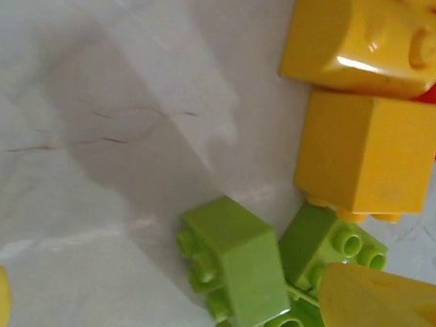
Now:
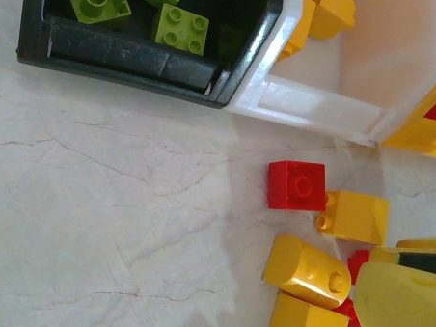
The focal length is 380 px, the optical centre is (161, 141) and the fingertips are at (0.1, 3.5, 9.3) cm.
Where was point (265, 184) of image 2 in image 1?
out of view
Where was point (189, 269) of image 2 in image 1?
[139, 83]
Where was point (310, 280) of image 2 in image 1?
[372, 54]
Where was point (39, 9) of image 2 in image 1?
out of view
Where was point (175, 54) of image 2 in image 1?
out of view
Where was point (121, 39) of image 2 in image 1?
out of view
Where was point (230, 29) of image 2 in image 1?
out of view
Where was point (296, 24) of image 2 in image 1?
out of view
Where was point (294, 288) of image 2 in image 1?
[342, 77]
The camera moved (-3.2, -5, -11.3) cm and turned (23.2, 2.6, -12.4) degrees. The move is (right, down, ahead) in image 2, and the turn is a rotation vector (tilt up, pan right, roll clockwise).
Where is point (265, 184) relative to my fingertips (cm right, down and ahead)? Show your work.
Same point in image 1: out of view, so can't triangulate
Estimated depth ≈ 26.3 cm
Right of the camera = (x − centre x) × depth ÷ focal length = (265 − 161) × 26.3 ÷ 380 = 7.2 cm
Down from the camera = (y − centre y) × depth ÷ focal length = (184 − 141) × 26.3 ÷ 380 = 3.0 cm
Offset = (right, down, depth) − fingertips = (7.2, 3.0, 26.3) − (0.1, 3.5, 9.3) = (7.1, -0.5, 17.0) cm
Between the fingers? no
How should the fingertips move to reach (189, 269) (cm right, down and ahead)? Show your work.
Same point in image 1: (139, 83)
Lens distortion: small
With the camera's turn undone = (139, 83) rotated by (-23.2, -2.6, 12.4) degrees = (117, 233)
Disparity in x = 117 − 189 = -72 px
Pixels from centre = 117 − 161 = -44 px
Depth = (focal length × move right − pixels from centre × move ahead) ÷ disparity = (380 × (-3.2) − (-44) × (-11.3)) ÷ (-72) = (-1216 − 497.2) ÷ (-72) = -1713.2 ÷ (-72) = 23.8 cm
Right of the camera = (x − centre x) × depth ÷ focal length = (189 − 161) × 23.8 ÷ 380 = 1.8 cm
Down from the camera = (y − centre y) × depth ÷ focal length = (269 − 141) × 23.8 ÷ 380 = 8.0 cm
Offset = (right, down, depth) − fingertips = (1.8, 8.0, 23.8) − (0.1, 3.5, 9.3) = (1.7, 4.5, 14.5) cm
Between the fingers? no
